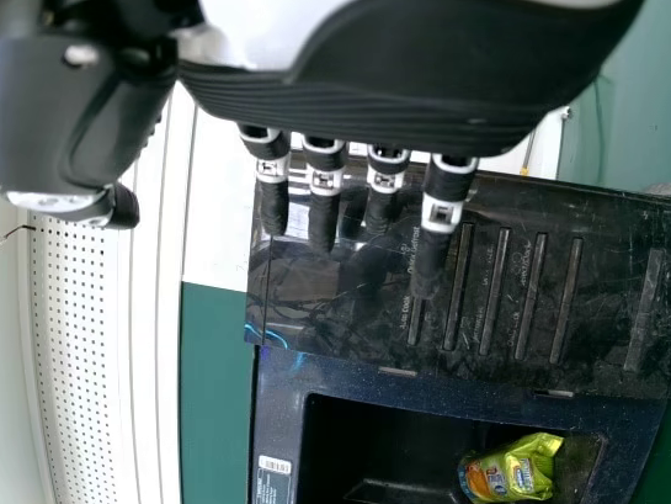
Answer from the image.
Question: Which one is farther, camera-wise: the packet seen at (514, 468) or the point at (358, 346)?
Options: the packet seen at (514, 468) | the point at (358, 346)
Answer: the packet seen at (514, 468)

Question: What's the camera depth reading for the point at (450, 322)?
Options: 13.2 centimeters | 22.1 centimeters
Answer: 22.1 centimeters

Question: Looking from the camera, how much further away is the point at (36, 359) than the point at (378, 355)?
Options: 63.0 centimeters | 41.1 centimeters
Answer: 63.0 centimeters

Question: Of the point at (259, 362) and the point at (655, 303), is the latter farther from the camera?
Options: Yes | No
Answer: No

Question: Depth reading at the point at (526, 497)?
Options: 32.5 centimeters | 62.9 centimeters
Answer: 32.5 centimeters

